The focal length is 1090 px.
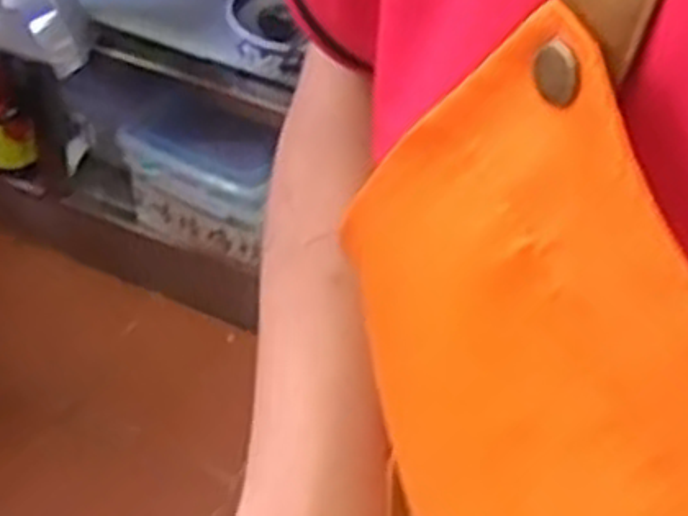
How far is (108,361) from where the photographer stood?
1.72 m

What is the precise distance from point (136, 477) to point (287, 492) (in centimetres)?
125.1

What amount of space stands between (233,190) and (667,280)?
4.599 feet

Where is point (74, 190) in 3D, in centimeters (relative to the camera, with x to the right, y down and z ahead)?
(-44.2, -11.0, 174.0)

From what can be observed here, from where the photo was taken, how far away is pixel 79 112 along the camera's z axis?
1.74 m

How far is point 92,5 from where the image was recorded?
4.947 feet

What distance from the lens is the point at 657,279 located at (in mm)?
215

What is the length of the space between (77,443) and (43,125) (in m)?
0.51

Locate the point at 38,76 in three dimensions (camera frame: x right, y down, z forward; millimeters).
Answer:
(-486, -289, 1680)

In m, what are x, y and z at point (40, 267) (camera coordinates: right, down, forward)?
(-0.505, 0.017, 1.762)

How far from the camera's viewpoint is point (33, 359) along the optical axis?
168.4 centimetres

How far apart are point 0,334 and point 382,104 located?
4.876ft

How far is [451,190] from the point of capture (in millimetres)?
275

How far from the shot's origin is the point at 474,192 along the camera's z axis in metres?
0.27

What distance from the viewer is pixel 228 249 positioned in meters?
1.65

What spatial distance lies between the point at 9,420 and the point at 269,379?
129.4 centimetres

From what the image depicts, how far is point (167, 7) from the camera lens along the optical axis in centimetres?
153.8

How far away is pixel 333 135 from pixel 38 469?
1279mm

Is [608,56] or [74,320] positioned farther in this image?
[74,320]

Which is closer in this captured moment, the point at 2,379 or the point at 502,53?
the point at 502,53
